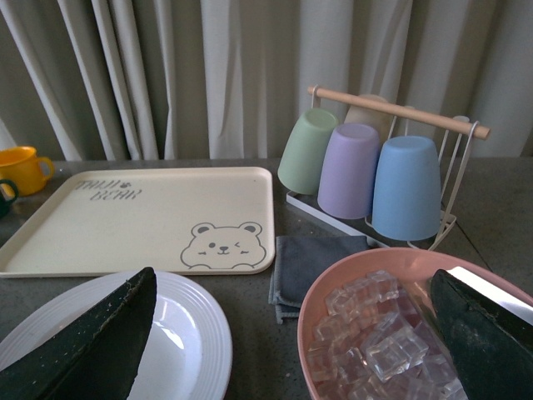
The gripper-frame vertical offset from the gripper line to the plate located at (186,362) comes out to 8.5 in down.
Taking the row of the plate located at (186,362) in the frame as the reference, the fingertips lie above it.
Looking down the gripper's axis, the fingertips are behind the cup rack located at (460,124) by 11.4 in.
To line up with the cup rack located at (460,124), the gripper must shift right.
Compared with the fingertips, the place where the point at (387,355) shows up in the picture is lower.
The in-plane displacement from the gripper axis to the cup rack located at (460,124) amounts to 8.2 in right and 1.5 in down.
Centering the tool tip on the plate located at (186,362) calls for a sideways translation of 3.3 in left.
